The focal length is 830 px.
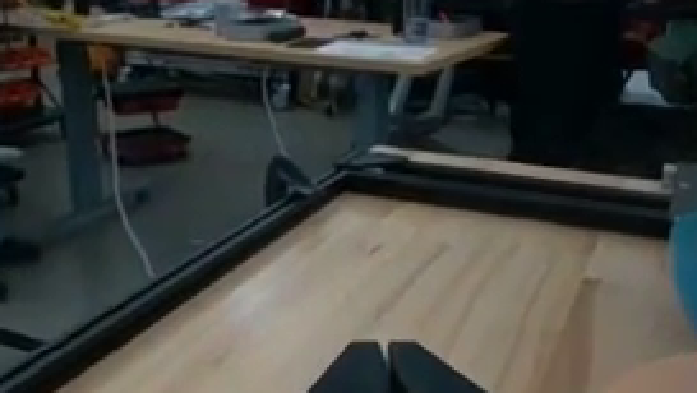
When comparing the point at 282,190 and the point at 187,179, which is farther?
the point at 187,179

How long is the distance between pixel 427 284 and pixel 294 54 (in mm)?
1692

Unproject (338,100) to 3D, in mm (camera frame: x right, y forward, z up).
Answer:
(-56, 4174, 473)

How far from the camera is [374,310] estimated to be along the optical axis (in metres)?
0.586

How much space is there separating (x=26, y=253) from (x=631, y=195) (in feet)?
8.058

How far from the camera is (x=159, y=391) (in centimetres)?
47.5

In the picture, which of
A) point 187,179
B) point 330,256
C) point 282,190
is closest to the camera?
point 330,256

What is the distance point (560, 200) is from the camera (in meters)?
0.769

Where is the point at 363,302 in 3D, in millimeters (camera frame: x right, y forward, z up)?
(10, 596, -77)

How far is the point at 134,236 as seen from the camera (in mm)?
2997

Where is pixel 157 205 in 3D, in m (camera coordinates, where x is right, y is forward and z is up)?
(-0.777, 3.329, -0.039)

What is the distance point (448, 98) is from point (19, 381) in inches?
130.86

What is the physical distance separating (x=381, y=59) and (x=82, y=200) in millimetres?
1654

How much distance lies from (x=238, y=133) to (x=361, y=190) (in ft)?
11.712

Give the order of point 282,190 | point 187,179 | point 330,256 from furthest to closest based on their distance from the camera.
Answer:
point 187,179
point 282,190
point 330,256

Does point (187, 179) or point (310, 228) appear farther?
point (187, 179)

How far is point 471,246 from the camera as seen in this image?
0.703m

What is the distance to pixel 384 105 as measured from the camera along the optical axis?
2750mm

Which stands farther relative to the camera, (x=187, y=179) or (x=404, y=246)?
(x=187, y=179)

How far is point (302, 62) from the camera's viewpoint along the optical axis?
2.236 metres

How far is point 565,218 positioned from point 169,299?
37.3cm

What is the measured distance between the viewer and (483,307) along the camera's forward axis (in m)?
0.589

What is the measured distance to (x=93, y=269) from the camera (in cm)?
270.4
